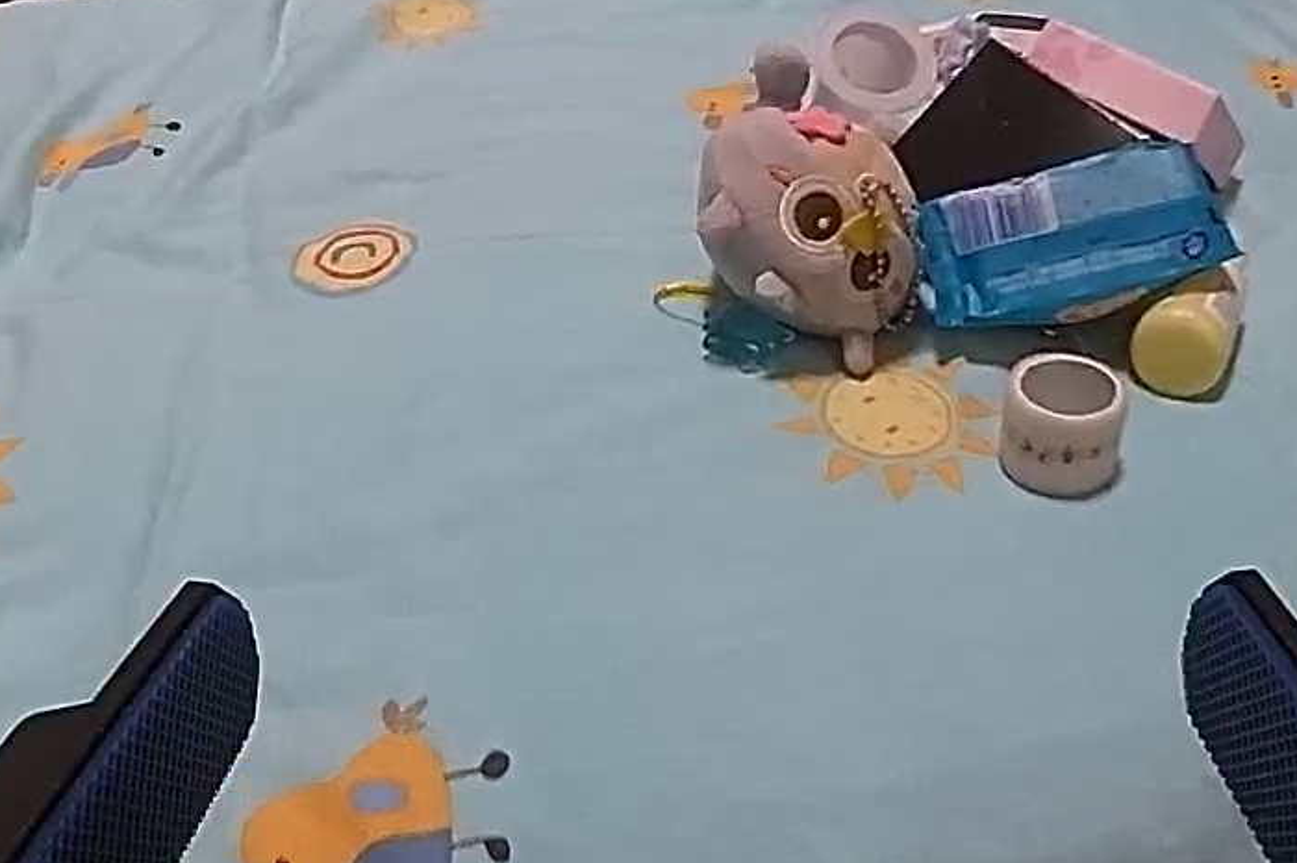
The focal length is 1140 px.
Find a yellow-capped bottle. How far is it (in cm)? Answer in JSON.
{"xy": [1183, 345], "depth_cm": 32.4}
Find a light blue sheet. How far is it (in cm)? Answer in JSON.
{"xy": [451, 521], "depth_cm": 28.1}
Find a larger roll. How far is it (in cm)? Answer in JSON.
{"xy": [877, 54], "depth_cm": 43.3}
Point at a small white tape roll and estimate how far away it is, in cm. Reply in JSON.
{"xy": [1062, 425], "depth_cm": 28.5}
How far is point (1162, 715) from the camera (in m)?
0.238
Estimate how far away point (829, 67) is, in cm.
41.8
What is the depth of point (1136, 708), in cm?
24.0
